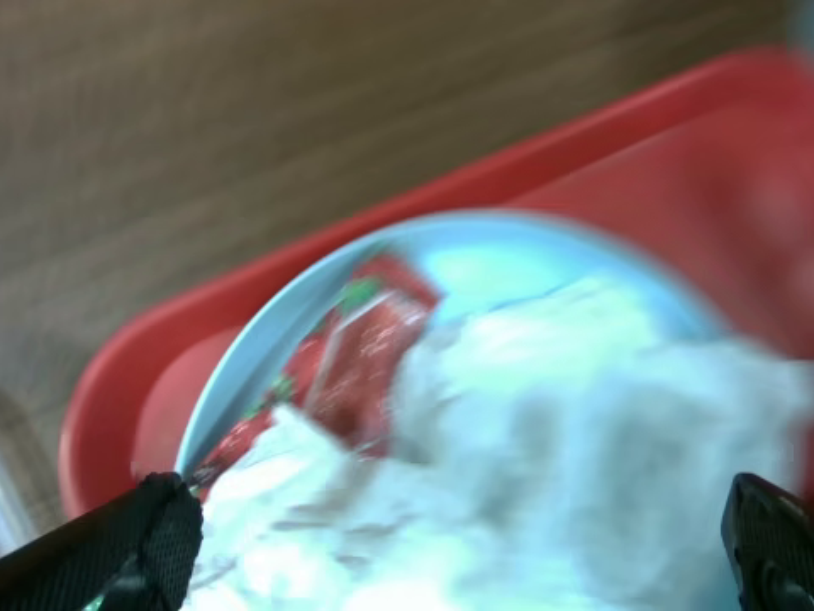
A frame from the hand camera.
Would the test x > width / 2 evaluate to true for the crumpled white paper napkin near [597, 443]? yes
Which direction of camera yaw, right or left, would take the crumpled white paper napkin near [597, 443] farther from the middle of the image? left
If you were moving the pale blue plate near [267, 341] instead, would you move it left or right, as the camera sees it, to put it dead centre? right
